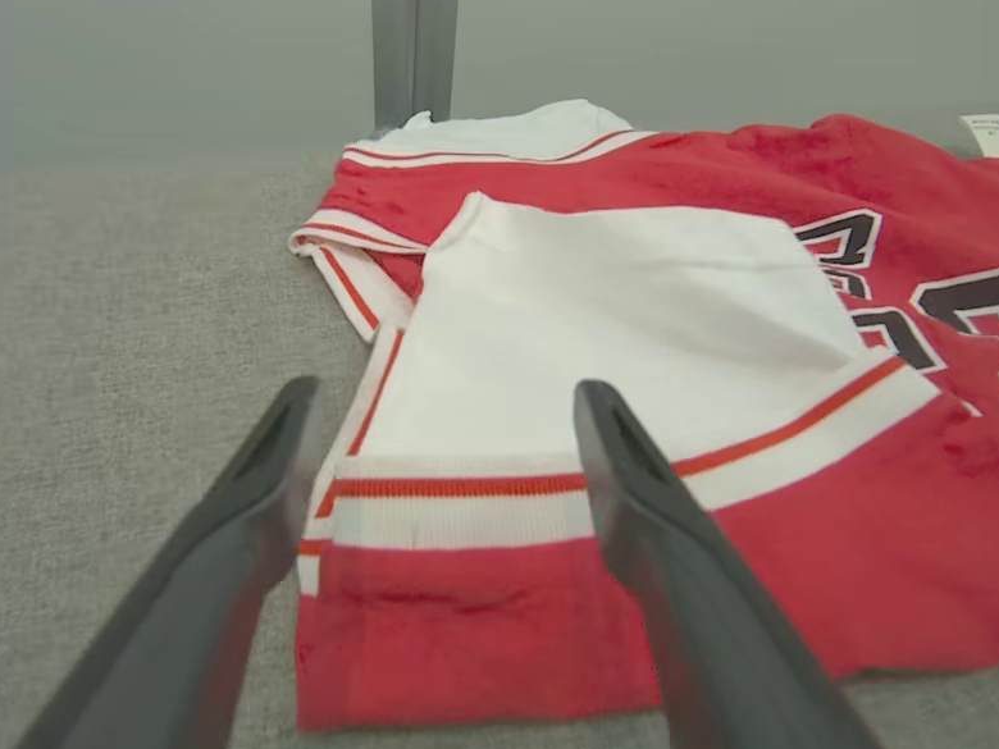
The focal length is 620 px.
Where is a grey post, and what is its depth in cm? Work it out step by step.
Location: (400, 16)
Opposite edges: (373, 29), (456, 29)
Apparent size = 456 - 373 = 83 px
True size ≈ 7.5 cm
Distance from the camera = focal length × true size / apparent size = 620 × 7.5 / 83 = 56.0 cm
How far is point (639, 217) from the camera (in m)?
0.193
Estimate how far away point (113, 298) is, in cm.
20.6
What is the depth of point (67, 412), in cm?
17.1
